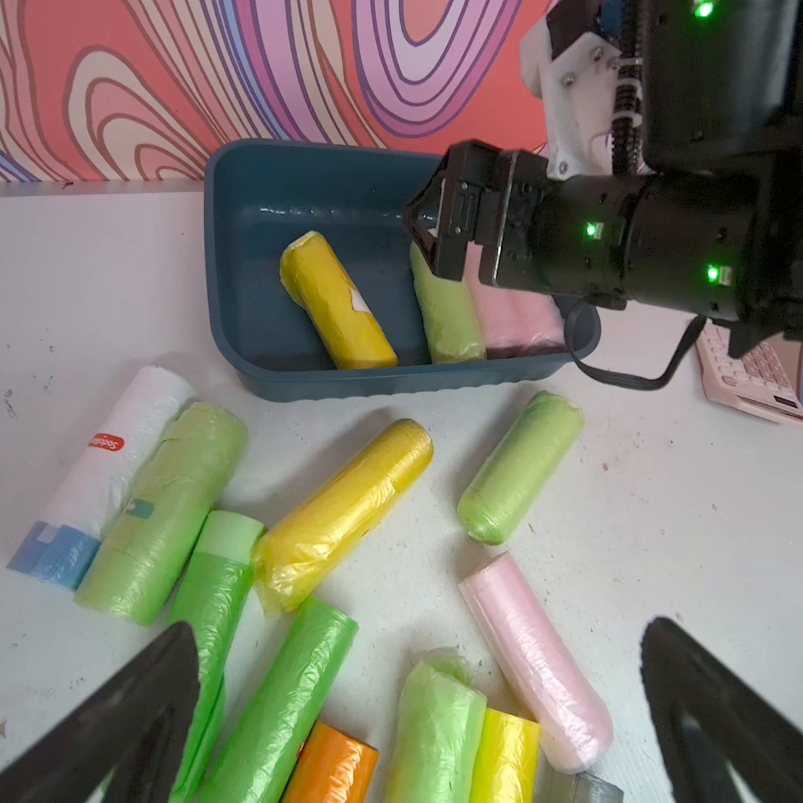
Tap the light green roll at [151, 537] on its left side, camera view. Does the light green roll at [151, 537] end up closer or farther, relative to the pink roll at [548, 681]?
Answer: closer
Treating the image as a 2D array with row 0 at the bottom, is the white roll at [61, 542] in a lower-numbered row than the pink roll at [548, 681]?
Answer: no
Turn the picture upside down. Is the pink roll at [548, 681] now to the left or right of the light green roll at [151, 537]?
Answer: left
Trimming the image from the top edge downward, which of the light green roll at [151, 537] or the pink roll at [548, 681] stays visible longer?
Answer: the pink roll
The white roll at [61, 542] should sit in the middle of the final image. Adding canvas is not allowed, only trimming: which side, left or right?
Answer: right
